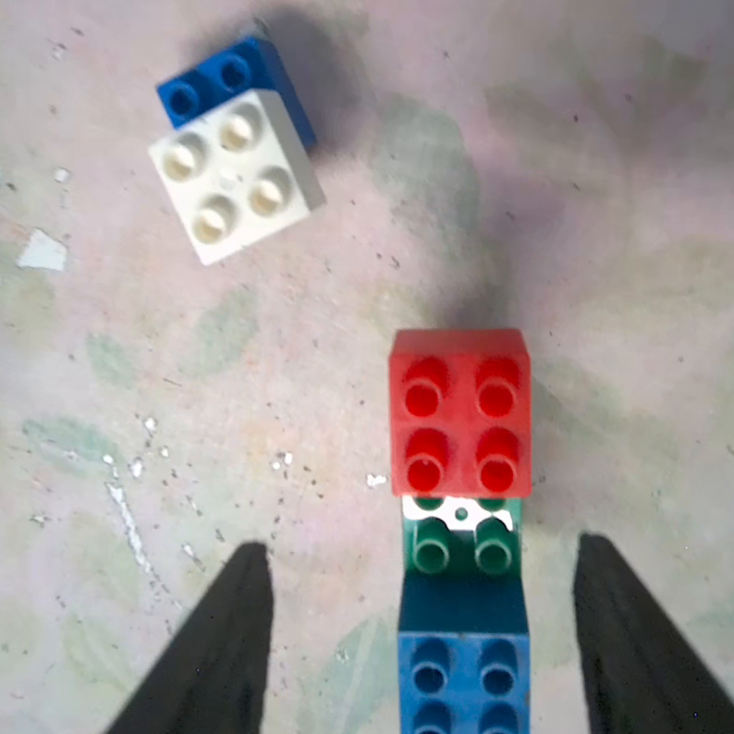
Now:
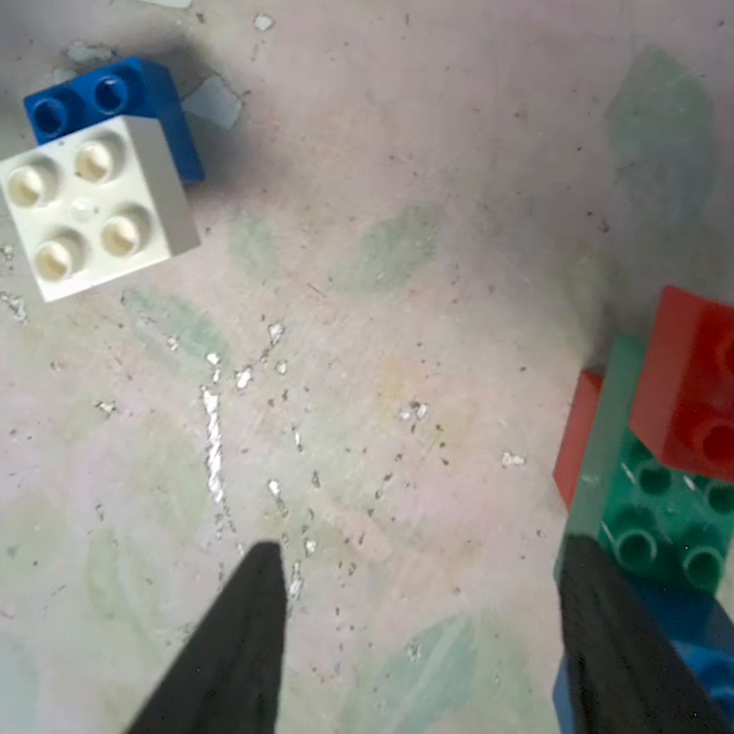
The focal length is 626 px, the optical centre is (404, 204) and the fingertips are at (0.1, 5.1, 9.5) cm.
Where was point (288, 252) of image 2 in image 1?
[140, 357]
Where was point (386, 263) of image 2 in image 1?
[222, 345]
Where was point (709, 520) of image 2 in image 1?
[492, 516]
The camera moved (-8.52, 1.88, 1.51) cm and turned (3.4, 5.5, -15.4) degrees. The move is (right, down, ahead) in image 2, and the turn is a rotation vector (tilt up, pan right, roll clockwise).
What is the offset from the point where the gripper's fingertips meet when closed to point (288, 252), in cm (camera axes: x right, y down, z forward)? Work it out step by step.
Match in image 1: (140, 357)
Lens distortion: small
Without the rotation = (140, 357) rotated by (-3.4, -5.5, 15.4) degrees = (23, 316)
Shift in x = 23 - 288 = -265 px
Pixels from centre = 23 - 404 = -381 px
Depth = (focal length * move right - pixels from centre * move ahead) / shift = (626 * (-8.52) - (-381) * 1.51) / (-265) = (-5333.52 - (-575.31)) / (-265) = -4758.21 / (-265) = 18.0 cm
Right of the camera = (x - centre x) * depth / focal length = (288 - 404) * 18.0 / 626 = -3.3 cm
Down from the camera = (y - centre y) * depth / focal length = (252 - 204) * 18.0 / 626 = 1.4 cm
From the fingertips = (right, down, depth) - fingertips = (-3.3, 1.4, 18.0) - (0.1, 5.1, 9.5) = (-3.4, -3.7, 8.5) cm
Would the fingertips close on that exact spot? no
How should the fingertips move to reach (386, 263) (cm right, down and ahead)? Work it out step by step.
Match in image 1: (222, 345)
Lens distortion: small
Without the rotation = (222, 345) rotated by (-3.4, -5.5, 15.4) degrees = (114, 325)
Shift in x = 114 - 386 = -272 px
Pixels from centre = 114 - 404 = -290 px
Depth = (focal length * move right - pixels from centre * move ahead) / shift = (626 * (-8.52) - (-290) * 1.51) / (-272) = (-5333.52 - (-437.9)) / (-272) = -4895.62 / (-272) = 18.0 cm
Right of the camera = (x - centre x) * depth / focal length = (386 - 404) * 18.0 / 626 = -0.5 cm
Down from the camera = (y - centre y) * depth / focal length = (263 - 204) * 18.0 / 626 = 1.7 cm
From the fingertips = (right, down, depth) - fingertips = (-0.5, 1.7, 18.0) - (0.1, 5.1, 9.5) = (-0.6, -3.4, 8.5) cm
Would the fingertips close on that exact spot? no
